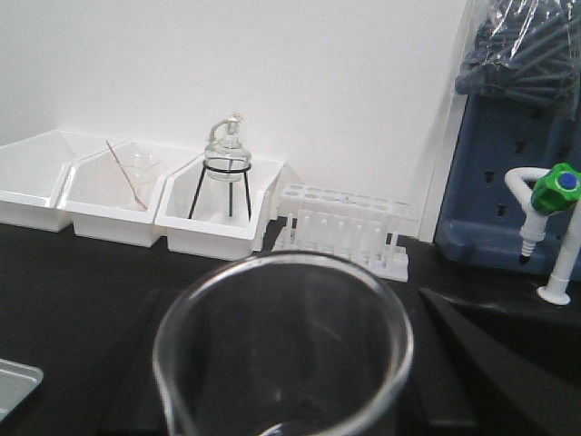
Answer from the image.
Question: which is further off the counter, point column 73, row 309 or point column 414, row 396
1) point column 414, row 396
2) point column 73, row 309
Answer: 1)

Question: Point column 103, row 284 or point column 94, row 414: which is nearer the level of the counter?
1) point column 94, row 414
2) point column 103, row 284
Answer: 2)

